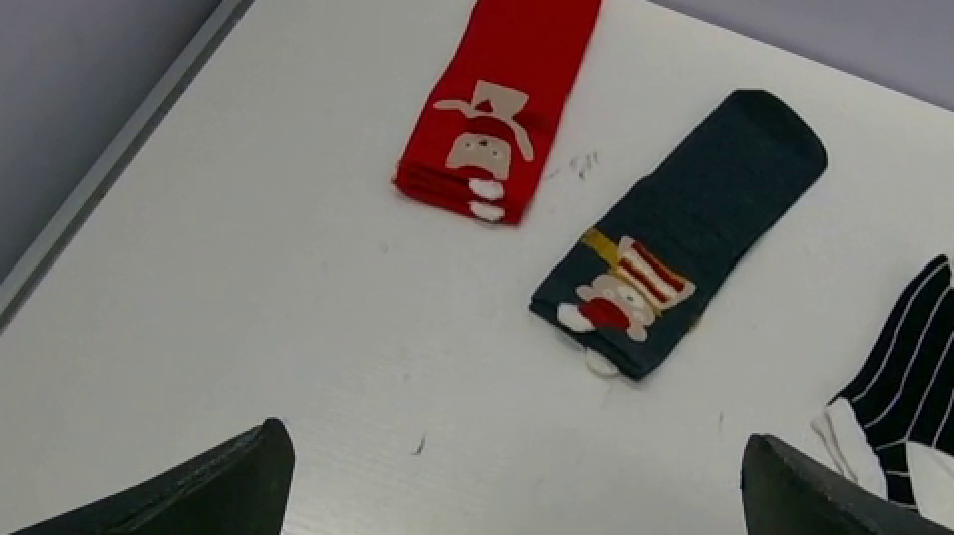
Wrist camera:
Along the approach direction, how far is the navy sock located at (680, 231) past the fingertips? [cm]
28.3 centimetres.
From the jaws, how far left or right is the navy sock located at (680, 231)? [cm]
8.4 centimetres to the right.
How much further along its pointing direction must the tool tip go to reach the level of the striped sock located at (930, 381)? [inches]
8.0 inches.
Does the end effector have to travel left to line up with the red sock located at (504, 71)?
Yep.
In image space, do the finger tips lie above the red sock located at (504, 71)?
Nope.
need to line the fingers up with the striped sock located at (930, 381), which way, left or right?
Right.
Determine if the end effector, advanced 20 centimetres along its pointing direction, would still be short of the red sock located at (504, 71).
Yep.
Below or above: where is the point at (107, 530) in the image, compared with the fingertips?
Below.
